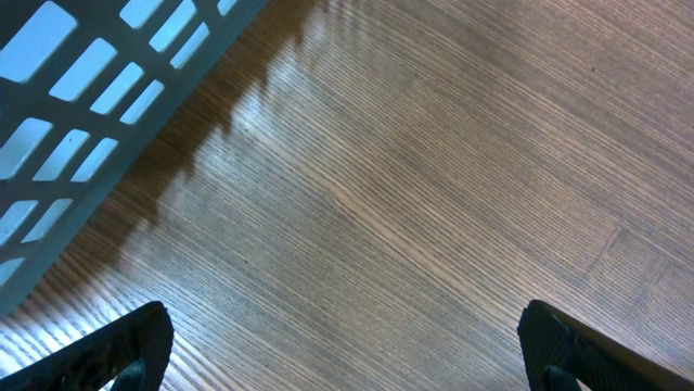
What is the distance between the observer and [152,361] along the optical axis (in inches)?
3.40

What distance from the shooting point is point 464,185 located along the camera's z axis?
0.739 feet

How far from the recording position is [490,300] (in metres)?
0.22

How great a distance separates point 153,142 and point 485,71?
8.70 inches

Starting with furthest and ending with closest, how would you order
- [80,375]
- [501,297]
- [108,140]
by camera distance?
[501,297] → [108,140] → [80,375]

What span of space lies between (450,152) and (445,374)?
0.14 meters

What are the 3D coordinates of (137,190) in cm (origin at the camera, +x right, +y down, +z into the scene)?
(-13.5, -0.4, 22.3)

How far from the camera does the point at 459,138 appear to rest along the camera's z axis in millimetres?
227

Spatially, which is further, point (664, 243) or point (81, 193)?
point (664, 243)

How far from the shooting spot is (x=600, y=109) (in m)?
0.23

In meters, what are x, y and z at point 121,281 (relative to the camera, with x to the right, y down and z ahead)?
(-0.143, 0.053, 0.219)

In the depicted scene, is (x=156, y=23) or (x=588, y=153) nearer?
(x=156, y=23)

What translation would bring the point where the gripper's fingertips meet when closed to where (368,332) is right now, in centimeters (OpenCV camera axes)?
(1.3, 5.1, 12.2)

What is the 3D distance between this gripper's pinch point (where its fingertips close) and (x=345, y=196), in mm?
133

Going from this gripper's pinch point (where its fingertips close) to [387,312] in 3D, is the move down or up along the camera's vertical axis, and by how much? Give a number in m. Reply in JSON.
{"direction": "down", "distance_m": 0.038}

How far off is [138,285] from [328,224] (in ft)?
0.41

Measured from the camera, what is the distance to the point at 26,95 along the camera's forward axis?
113mm

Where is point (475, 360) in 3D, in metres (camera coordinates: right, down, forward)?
(0.078, 0.101, 0.217)

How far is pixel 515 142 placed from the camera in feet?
0.75

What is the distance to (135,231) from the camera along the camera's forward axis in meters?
0.22

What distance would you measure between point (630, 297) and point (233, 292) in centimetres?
25.0

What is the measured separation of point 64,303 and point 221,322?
3.92 inches

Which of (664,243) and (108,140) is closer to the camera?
(108,140)

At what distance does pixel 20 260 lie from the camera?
0.18 metres

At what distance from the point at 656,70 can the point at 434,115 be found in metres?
0.15

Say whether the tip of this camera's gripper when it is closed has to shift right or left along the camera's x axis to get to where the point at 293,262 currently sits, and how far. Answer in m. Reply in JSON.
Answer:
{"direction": "left", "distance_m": 0.034}

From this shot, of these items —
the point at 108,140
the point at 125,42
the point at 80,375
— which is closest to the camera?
the point at 80,375
